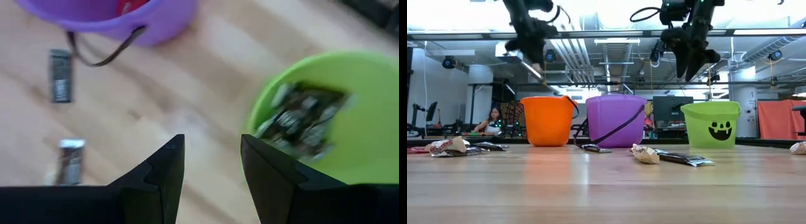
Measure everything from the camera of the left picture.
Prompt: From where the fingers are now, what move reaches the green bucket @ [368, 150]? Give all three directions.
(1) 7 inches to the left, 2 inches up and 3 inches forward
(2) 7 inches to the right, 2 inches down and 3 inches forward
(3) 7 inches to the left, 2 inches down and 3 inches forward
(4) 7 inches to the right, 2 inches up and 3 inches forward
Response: 2

